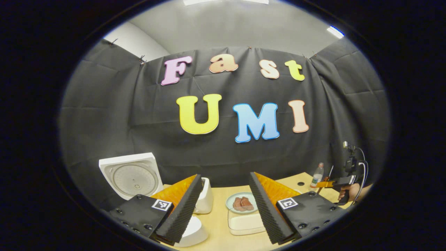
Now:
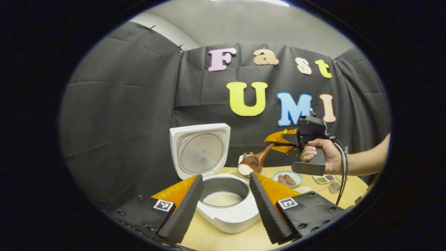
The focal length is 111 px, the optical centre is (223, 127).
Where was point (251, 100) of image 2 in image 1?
[203, 115]
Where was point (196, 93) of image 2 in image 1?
[149, 111]
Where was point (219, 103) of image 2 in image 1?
[170, 121]
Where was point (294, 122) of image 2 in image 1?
[256, 137]
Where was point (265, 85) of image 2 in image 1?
[219, 97]
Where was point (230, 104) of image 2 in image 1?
[180, 122]
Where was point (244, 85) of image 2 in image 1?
[195, 99]
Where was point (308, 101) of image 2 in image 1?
[273, 110]
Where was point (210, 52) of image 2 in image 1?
[166, 63]
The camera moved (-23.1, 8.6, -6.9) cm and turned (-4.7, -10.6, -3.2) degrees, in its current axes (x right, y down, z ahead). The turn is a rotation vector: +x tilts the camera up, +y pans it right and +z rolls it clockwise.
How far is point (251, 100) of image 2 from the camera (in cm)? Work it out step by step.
In image 1: (203, 115)
Lens distortion: too large to triangulate
Depth ~ 89.9 cm
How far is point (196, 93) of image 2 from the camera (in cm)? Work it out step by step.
In image 1: (149, 111)
Lens distortion: too large to triangulate
Depth ~ 96.5 cm
